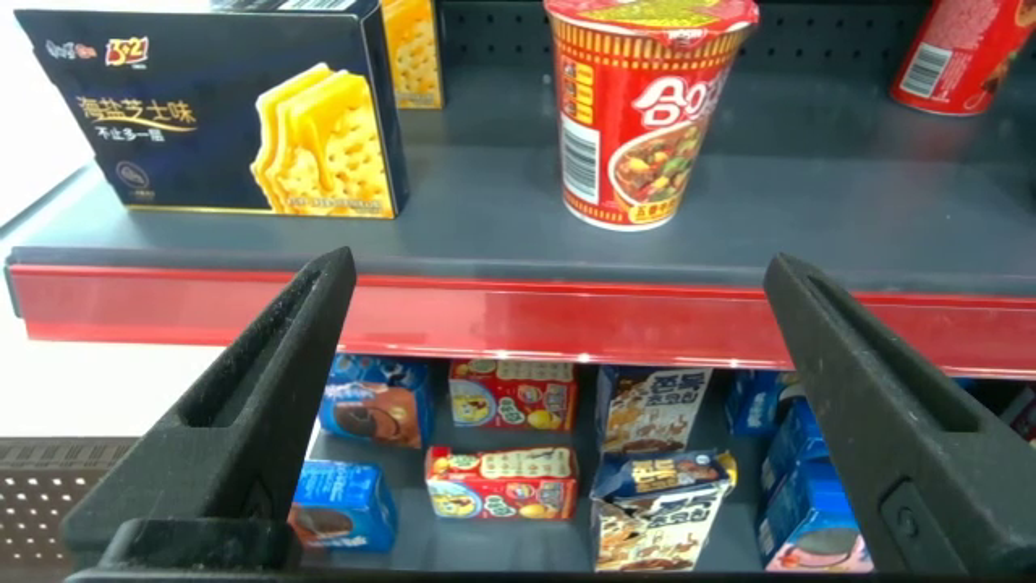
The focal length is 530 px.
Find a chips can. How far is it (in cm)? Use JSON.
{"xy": [976, 31], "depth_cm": 33.4}
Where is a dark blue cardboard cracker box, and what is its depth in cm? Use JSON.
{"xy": [220, 96], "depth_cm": 22.8}
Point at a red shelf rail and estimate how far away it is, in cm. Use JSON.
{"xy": [418, 316], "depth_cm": 23.8}
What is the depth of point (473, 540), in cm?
50.9
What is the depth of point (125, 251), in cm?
24.3
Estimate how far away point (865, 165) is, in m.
0.307
